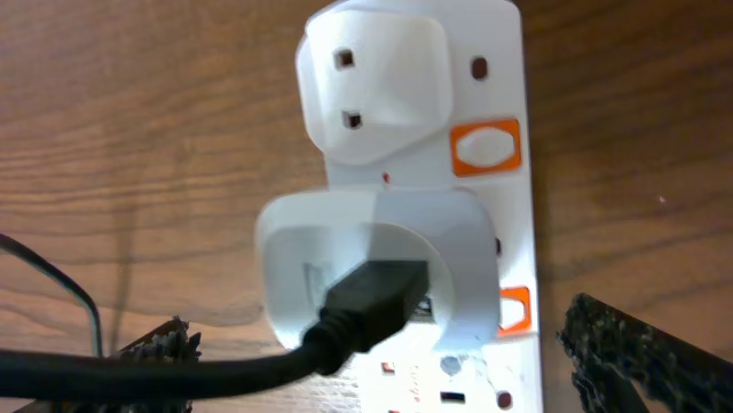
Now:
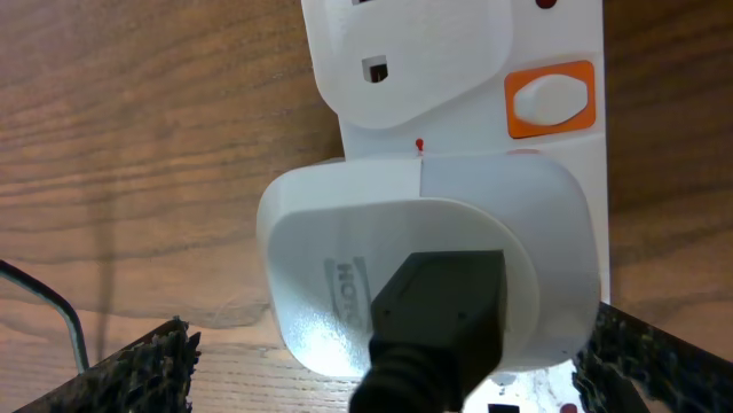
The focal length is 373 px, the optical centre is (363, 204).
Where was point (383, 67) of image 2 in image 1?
[358, 117]
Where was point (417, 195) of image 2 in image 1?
[370, 219]
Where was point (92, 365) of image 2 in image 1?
[105, 356]
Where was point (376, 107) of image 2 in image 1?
[352, 147]
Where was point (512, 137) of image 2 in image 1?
[456, 175]
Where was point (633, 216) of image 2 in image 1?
[564, 240]
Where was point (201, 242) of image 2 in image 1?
[208, 250]
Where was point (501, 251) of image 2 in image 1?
[426, 261]
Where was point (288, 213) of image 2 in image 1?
[278, 229]
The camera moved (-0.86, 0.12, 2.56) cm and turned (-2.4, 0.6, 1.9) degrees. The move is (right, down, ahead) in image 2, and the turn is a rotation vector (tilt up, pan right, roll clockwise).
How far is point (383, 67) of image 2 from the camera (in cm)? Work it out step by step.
Match in image 1: (358, 117)
Lens distortion: small
Corrected for the turn = (358, 117) rotated by (2.4, -0.6, -1.9) degrees = (351, 101)
Parallax in y = 101 - 67 = 34 px
Pixels from centre = 101 - 204 = -103 px
Depth = (focal length × move down - pixels from centre × move ahead) / parallax = (373 × 0.12 - (-103) × 2.56) / 34 = (44.76 - (-263.68)) / 34 = 308.44 / 34 = 9.1 cm
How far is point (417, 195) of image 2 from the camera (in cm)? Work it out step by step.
Match in image 1: (370, 219)
Lens distortion: small
Corrected for the turn = (370, 219) rotated by (2.4, -0.6, -1.9) degrees = (366, 203)
Parallax in x = 366 - 417 = -51 px
Pixels from centre = 366 - 363 = 3 px
Depth = (focal length × move right - pixels from centre × move ahead) / parallax = (373 × (-0.86) - 3 × 2.56) / (-51) = (-320.78 - 7.68) / (-51) = -328.46 / (-51) = 6.4 cm
